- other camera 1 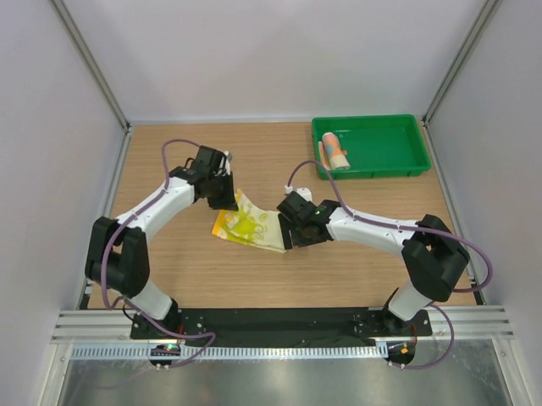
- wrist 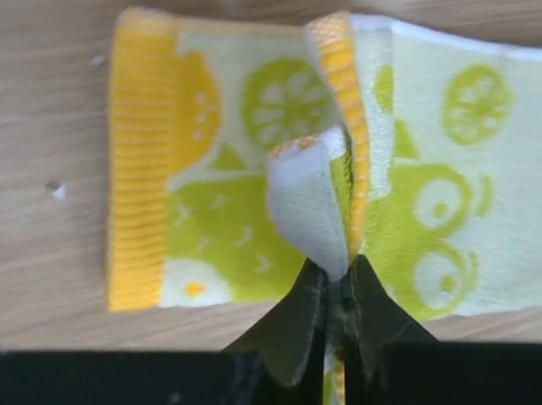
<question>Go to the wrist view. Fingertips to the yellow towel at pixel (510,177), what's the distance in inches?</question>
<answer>approximately 4.9 in</answer>
